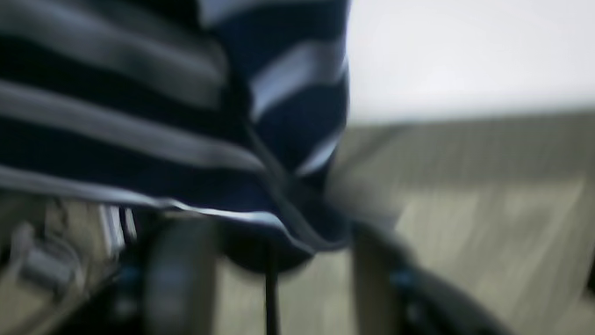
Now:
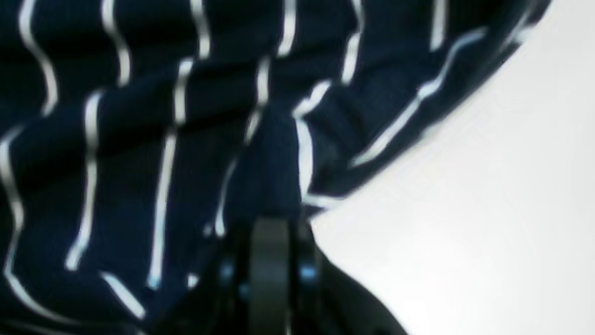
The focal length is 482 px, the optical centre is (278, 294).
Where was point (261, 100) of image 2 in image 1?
out of view
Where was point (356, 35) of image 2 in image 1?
out of view
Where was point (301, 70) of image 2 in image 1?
out of view
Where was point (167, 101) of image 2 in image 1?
out of view
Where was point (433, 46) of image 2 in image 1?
out of view
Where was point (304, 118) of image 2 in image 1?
out of view
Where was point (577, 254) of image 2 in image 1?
out of view
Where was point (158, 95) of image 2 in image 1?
out of view
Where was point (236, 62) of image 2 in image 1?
out of view
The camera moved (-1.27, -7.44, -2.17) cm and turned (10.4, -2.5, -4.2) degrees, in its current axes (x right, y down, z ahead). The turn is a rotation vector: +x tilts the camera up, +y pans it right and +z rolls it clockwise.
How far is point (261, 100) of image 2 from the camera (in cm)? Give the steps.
Same point in image 1: out of view, so can't triangulate
Depth ≈ 15.2 cm
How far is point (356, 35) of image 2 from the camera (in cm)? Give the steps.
Same point in image 1: out of view, so can't triangulate
Depth ≈ 14.8 cm
